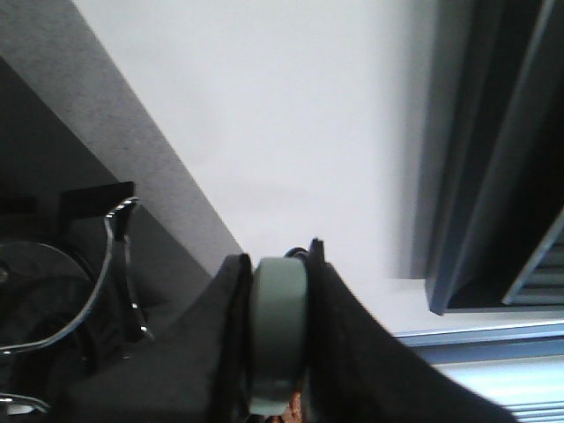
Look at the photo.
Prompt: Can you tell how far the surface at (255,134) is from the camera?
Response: About 48.3 centimeters

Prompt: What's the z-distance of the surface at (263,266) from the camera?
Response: About 11.2 centimeters

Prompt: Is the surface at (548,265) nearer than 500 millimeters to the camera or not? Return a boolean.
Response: False

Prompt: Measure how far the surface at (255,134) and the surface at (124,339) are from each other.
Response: About 27.7 centimeters

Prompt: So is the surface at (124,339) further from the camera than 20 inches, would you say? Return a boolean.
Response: False

